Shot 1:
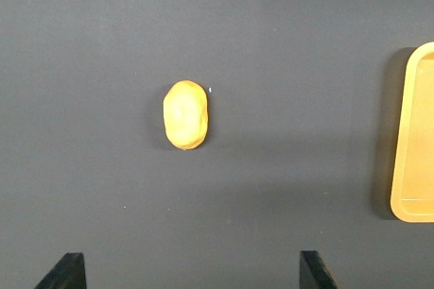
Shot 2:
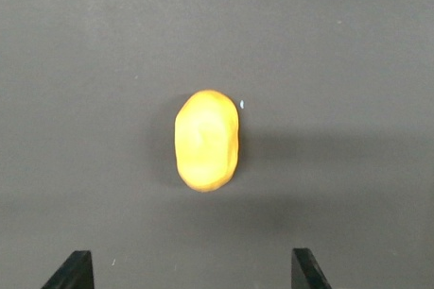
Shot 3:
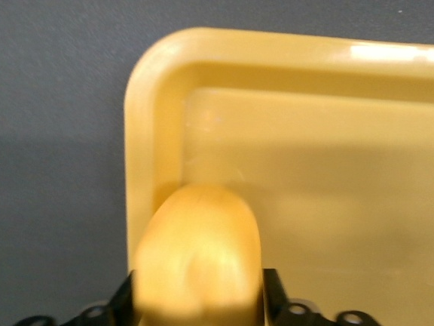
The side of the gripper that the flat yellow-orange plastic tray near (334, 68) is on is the right.
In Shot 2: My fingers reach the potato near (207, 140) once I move 0cm to the right, 5cm up and 16cm forward.
